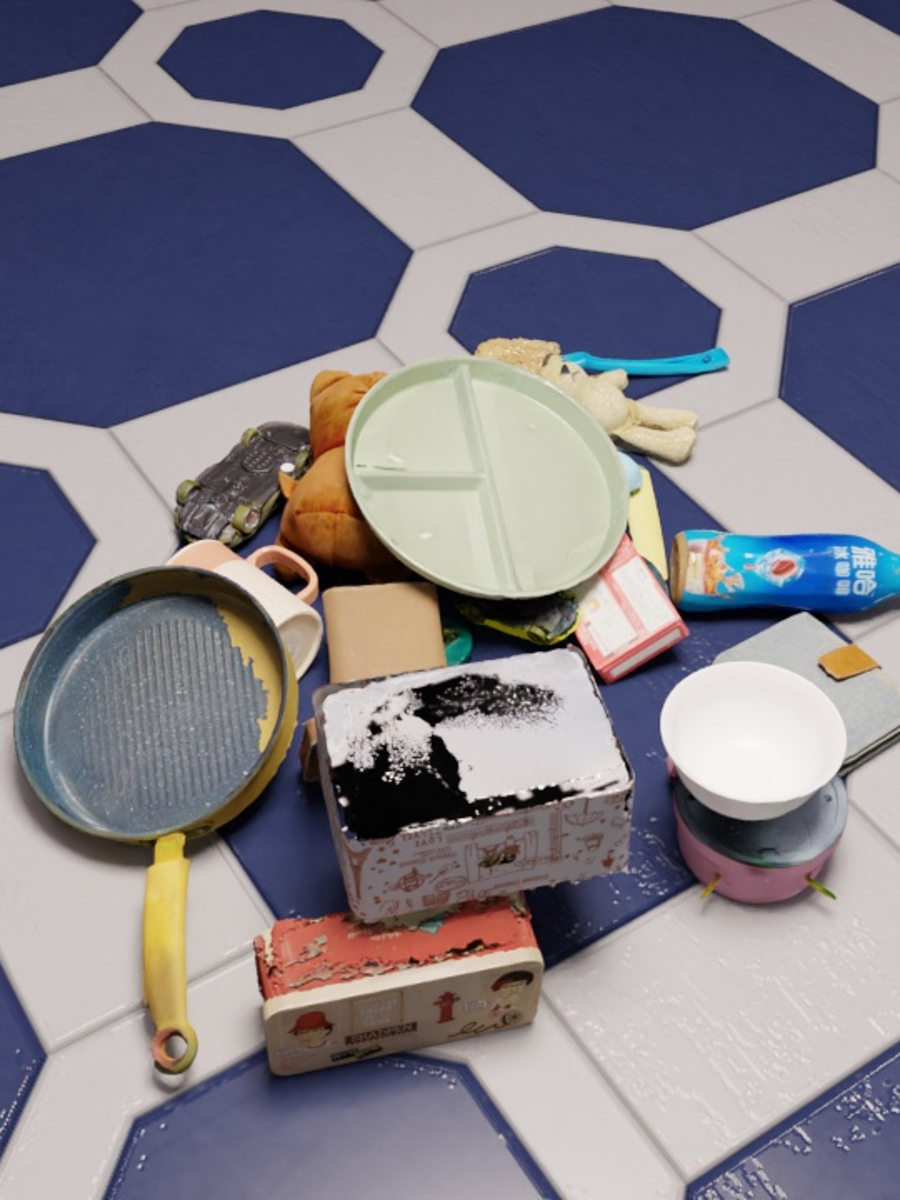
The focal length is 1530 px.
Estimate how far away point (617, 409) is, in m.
1.327
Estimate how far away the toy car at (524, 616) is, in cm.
119.0
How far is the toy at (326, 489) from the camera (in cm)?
124.7
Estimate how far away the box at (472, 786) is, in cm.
97.9
